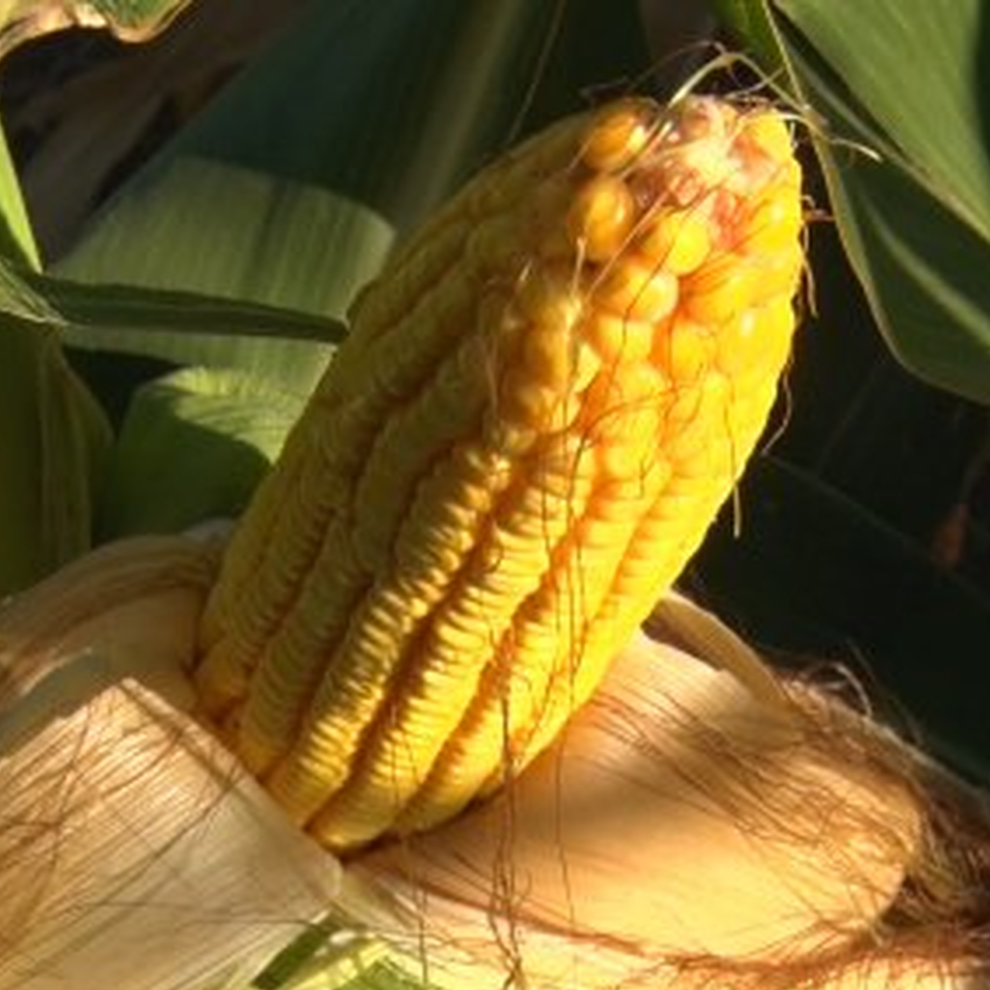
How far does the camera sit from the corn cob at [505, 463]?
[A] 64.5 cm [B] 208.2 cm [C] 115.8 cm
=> A
